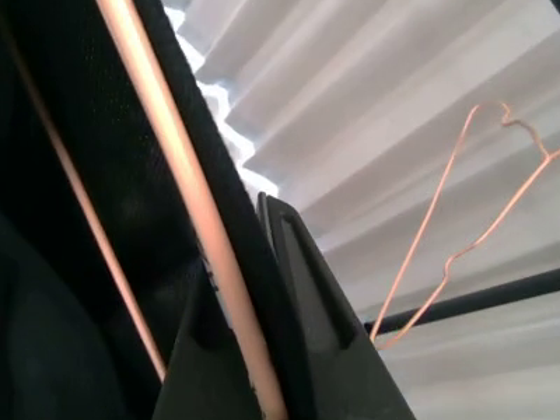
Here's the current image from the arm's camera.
The camera sees point (534, 70) at a depth of 975 mm.
Along the camera's viewing axis, point (427, 146) is 1183 mm out.
Out of point (472, 35) and point (329, 39), the one further from the camera is point (329, 39).
